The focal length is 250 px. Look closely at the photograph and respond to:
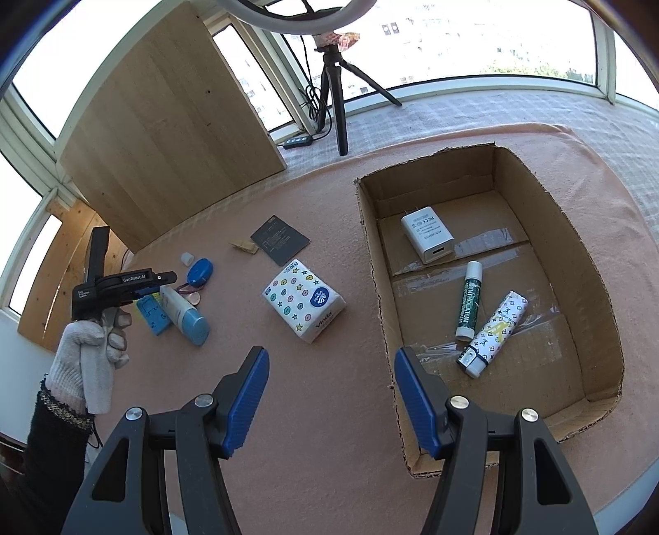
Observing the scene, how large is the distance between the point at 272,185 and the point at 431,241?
319 mm

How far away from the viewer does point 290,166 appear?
43.0cm

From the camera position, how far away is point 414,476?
10.9cm

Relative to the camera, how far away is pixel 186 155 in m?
0.392

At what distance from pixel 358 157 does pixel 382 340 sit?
0.936 ft

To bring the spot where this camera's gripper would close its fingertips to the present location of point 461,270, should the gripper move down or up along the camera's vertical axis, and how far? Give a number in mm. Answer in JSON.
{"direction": "up", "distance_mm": 50}

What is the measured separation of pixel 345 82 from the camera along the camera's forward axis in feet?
1.353

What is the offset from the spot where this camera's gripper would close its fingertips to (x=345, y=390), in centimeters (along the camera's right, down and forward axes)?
(1.2, 5.7, 8.4)

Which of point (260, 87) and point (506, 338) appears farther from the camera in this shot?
point (260, 87)

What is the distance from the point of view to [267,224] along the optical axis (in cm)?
36.3

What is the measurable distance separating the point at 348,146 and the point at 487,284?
12.85 inches

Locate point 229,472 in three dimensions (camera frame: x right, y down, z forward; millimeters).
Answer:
(-113, 207, 209)

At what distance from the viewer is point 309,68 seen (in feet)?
1.172

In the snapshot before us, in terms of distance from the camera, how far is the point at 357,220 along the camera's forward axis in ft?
0.984

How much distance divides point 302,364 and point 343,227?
0.165m

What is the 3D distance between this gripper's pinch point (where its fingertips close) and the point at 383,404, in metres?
0.102

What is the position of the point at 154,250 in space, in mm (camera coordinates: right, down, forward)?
(-445, -88, 527)

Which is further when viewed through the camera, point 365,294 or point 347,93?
point 347,93

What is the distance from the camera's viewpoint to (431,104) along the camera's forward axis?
14.89 inches

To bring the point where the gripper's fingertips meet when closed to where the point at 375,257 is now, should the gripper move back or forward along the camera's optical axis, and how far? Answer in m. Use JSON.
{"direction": "forward", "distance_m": 0.078}

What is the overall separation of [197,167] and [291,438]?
48.8 centimetres

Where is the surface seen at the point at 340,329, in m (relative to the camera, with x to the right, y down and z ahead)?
(0.009, 0.042, 0.244)

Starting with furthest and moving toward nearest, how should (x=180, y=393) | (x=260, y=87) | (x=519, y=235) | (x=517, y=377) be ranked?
1. (x=260, y=87)
2. (x=180, y=393)
3. (x=519, y=235)
4. (x=517, y=377)

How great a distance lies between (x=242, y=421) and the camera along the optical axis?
76 mm

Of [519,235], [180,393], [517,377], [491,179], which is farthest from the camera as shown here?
[180,393]

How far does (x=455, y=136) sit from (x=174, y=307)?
1.604ft

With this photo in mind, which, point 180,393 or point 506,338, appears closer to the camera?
point 506,338
